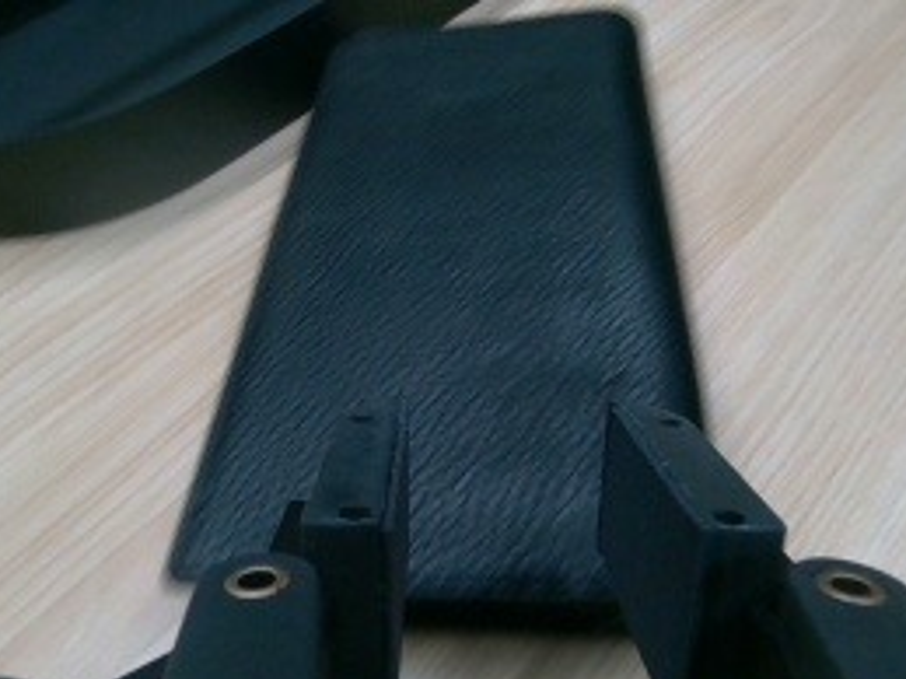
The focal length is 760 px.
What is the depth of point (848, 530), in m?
0.14
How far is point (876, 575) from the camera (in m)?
0.07
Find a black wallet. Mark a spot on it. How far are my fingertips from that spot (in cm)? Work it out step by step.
Where the fingertips would meet: at (499, 471), depth ≈ 11.4 cm
Black wallet: at (466, 299), depth ≈ 16.8 cm
Ahead = object depth - fingertip depth = 16.8 - 11.4 = 5.4 cm
Right of the fingertips ≈ -0.2 cm
Down from the fingertips ≈ -3.4 cm
Distance = sqrt(ahead^2 + right^2 + down^2) = sqrt(5.4^2 + (-0.2)^2 + (-3.4)^2) = 6.4 cm
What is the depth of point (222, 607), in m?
0.07
